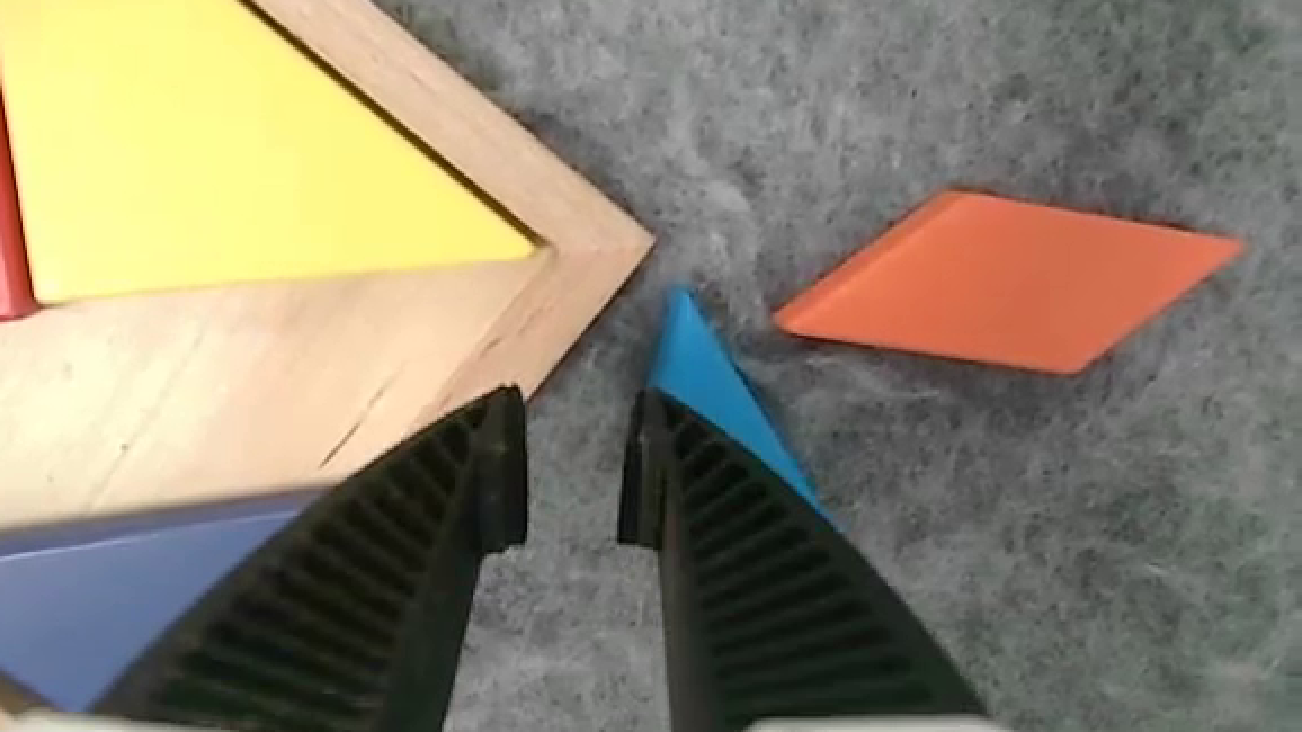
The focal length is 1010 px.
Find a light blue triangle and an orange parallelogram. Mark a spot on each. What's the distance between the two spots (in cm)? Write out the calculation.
Light blue triangle: pixel (726, 395), depth ≈ 15.2 cm
Orange parallelogram: pixel (1003, 282), depth ≈ 15.4 cm
Offset in the image plane ≈ 4.5 cm
Depth offset = 15.4 - 15.2 = 0.2 cm
Distance = √(offset in the image plane² + depth offset²) = √(4.5² + 0.2²) = 4.5 cm
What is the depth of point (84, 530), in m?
0.146
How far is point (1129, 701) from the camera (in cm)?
17.4
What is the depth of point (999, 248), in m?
0.153
